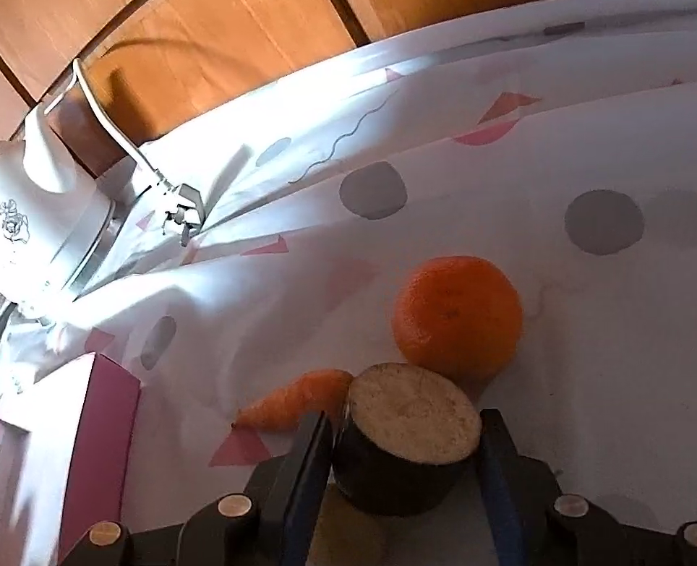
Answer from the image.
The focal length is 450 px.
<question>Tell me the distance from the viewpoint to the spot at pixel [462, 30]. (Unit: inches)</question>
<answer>10.1 in from the camera.</answer>
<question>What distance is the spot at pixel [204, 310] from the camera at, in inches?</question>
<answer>Depth: 8.4 in.</answer>
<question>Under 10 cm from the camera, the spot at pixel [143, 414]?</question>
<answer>no</answer>
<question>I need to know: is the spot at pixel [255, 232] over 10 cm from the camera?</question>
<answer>yes</answer>
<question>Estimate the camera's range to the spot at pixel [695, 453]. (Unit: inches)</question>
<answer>Close to 3.3 in.</answer>
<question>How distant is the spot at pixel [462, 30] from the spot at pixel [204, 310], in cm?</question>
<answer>Roughly 23.6 cm.</answer>
